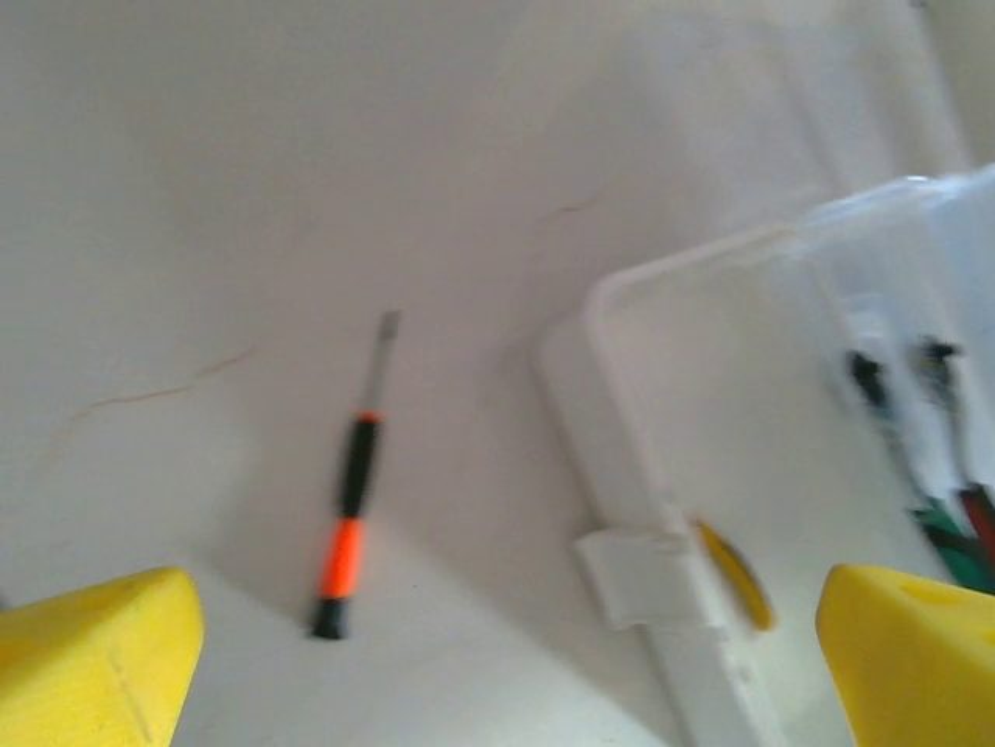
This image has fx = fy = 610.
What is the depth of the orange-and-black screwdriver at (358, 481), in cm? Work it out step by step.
Real size ~ 14.5 cm
Edge pixels: (327, 639), (393, 312)
Apparent size = sqrt((393 - 327)**2 + (639 - 312)**2) = 334 px
Depth = focal length * real size / apparent size = 610 * 14.5 / 334 = 26.5 cm
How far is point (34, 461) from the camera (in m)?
0.225
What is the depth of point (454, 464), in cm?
29.1
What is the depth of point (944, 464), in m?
0.316
